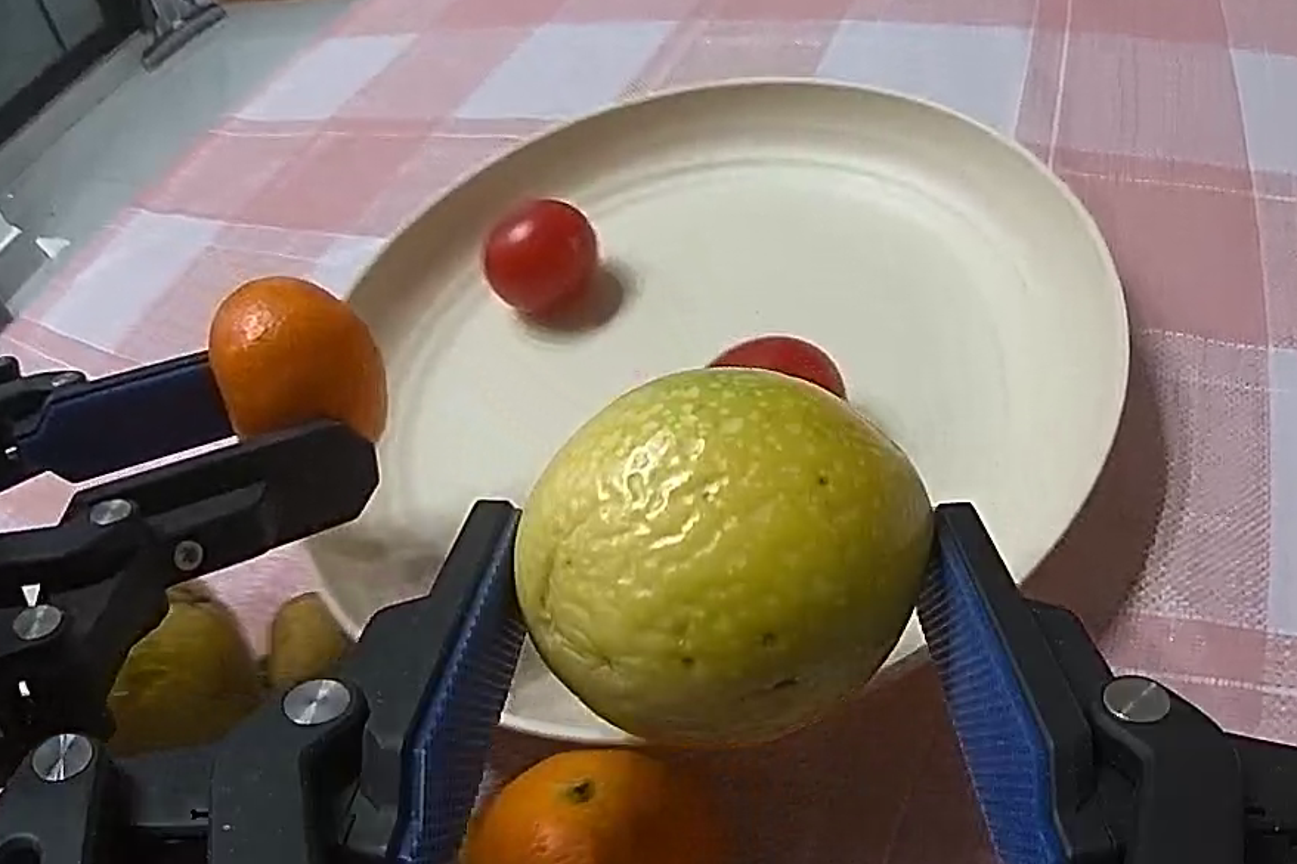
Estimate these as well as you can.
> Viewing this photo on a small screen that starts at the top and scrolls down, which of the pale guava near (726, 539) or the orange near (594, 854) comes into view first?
the pale guava
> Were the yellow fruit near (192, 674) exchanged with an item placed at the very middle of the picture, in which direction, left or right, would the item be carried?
left
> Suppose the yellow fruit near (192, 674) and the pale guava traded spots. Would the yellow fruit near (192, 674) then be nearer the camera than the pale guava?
yes
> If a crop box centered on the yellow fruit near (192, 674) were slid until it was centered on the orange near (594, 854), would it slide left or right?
right
